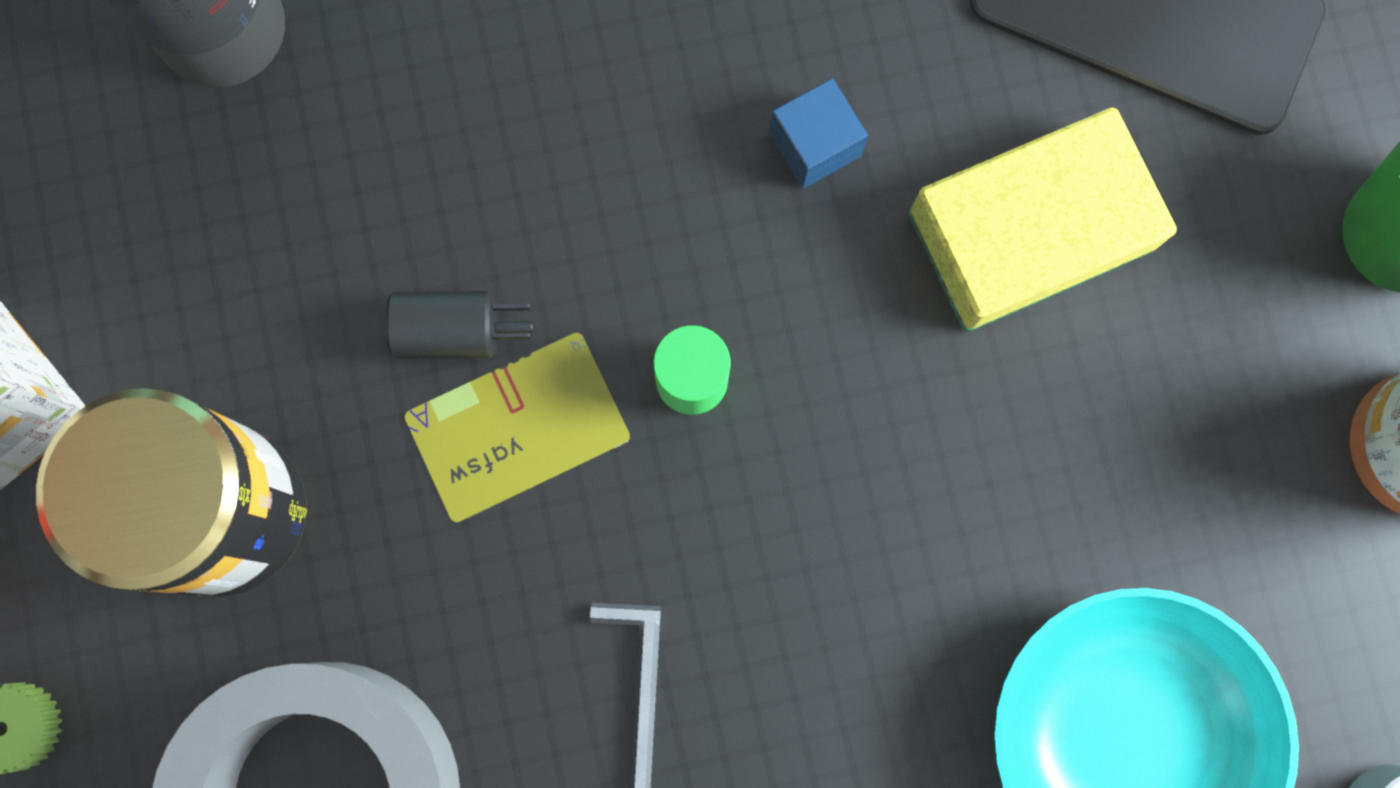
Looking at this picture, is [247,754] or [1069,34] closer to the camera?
[247,754]

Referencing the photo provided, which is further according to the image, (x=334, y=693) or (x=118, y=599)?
(x=118, y=599)

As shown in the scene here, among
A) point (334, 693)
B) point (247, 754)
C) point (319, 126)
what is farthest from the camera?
point (319, 126)

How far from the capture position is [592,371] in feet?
2.225

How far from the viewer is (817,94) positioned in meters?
0.668

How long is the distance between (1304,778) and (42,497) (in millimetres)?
521

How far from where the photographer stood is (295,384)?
67.7cm

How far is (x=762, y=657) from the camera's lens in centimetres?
66.0

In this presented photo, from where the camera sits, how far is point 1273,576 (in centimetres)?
66.7

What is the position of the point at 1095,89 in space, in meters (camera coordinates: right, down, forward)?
(0.181, -0.139, 0.701)

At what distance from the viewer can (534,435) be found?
0.673m

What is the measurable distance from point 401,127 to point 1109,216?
0.316 m

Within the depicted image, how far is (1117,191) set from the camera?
65.7 cm

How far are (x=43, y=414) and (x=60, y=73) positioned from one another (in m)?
0.168

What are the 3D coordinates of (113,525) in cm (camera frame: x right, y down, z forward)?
(-21.3, 4.8, 55.7)

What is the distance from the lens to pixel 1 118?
2.282 ft

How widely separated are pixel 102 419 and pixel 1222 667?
45.9cm
